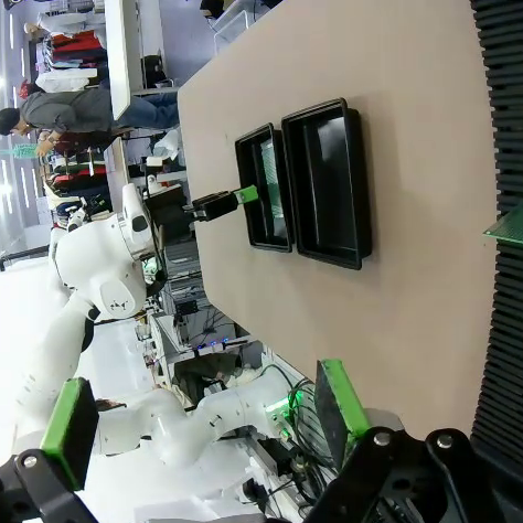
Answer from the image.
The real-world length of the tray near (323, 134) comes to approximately 19 cm.
